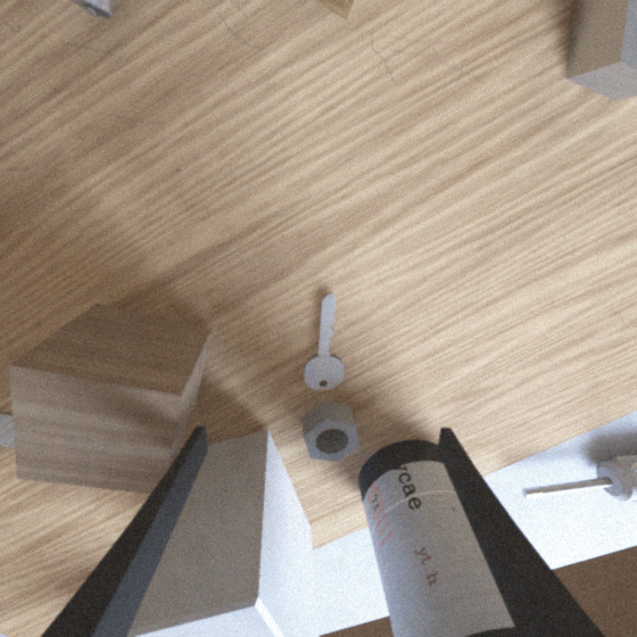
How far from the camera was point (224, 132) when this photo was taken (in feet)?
0.359

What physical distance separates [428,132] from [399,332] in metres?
0.082

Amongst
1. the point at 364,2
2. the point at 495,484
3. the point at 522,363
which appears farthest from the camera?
the point at 495,484

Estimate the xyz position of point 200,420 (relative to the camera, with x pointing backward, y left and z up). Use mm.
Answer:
(-160, 59, -51)

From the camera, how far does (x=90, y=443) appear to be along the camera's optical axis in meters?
0.102

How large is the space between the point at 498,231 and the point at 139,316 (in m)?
0.154

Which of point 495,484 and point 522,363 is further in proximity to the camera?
point 495,484

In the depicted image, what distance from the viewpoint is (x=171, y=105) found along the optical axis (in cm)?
10.5

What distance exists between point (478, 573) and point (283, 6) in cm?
20.6

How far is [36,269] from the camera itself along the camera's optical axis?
122mm

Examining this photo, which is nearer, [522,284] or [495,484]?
[522,284]

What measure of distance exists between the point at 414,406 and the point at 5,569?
10.37 inches

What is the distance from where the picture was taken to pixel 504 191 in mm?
127

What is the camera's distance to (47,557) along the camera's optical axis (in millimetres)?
192

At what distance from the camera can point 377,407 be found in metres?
0.168

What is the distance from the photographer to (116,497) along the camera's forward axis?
6.95 inches

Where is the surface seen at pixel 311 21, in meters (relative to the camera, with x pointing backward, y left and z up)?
(-0.099, 0.002, 0.093)
